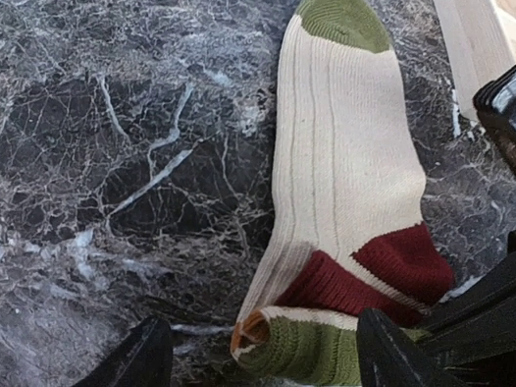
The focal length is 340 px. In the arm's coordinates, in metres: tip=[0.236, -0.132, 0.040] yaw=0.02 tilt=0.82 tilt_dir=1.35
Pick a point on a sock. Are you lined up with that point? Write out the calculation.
Sock: pixel (349, 176)
Spot straight below the gripper: (255, 325)
Offset right in the image ≈ 0.048 m
Offset up in the image ≈ 0.061 m
Image right, in the arm's axes = (cos(yaw), sin(yaw)) = (cos(0.02), sin(0.02)) = (1.000, 0.020)
Image up, in the arm's axes = (-sin(yaw), cos(yaw)) = (-0.020, 1.000)
Move = offset right * image right + offset up * image up = 0.048 * (1.000, 0.020) + 0.061 * (-0.020, 1.000) = (0.047, 0.062) m
Goal = tip + move = (0.236, -0.132) + (0.047, 0.062) = (0.283, -0.070) m
Distance to move = sqrt(0.047^2 + 0.062^2) = 0.078 m
Lined up (within 0.02 m)? 0.078 >= 0.02, so no
